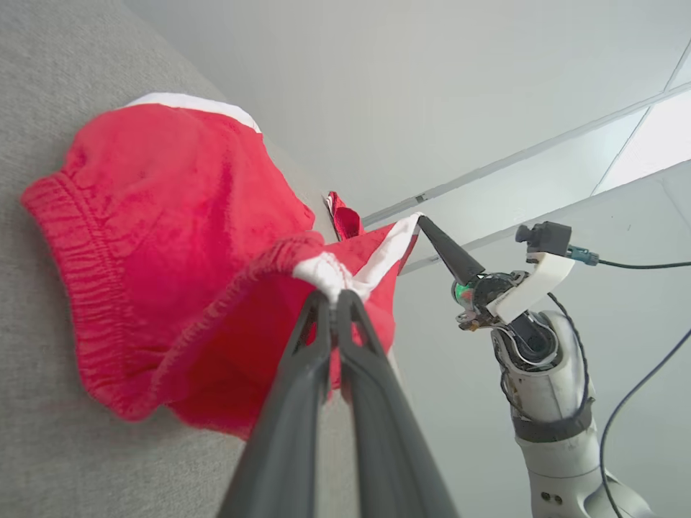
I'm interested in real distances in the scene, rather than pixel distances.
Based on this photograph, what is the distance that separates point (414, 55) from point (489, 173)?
1.810 ft

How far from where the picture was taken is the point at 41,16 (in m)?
0.200

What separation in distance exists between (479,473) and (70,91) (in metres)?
1.375

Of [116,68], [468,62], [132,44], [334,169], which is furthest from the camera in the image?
[334,169]

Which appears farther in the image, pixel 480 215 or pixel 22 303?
pixel 480 215

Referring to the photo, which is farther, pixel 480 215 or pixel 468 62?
pixel 480 215

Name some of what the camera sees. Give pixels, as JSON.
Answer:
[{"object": "shorts", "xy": [169, 216]}, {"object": "elastic waistband", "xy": [334, 295]}]

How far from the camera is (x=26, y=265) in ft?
0.455

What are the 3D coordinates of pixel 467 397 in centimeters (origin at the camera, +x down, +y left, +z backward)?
(48.4, -42.5, -120.6)

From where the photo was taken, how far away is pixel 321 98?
0.778 m

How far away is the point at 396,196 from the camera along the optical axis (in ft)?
3.922

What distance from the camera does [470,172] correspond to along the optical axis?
1.129 meters

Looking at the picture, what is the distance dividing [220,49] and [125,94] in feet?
1.495

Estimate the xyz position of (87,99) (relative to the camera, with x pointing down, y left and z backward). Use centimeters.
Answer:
(-9.6, 15.5, -20.8)

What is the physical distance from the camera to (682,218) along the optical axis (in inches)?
38.05

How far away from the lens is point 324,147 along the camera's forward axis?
0.920m

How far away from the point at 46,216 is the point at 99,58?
0.163 m

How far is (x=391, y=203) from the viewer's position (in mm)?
1228
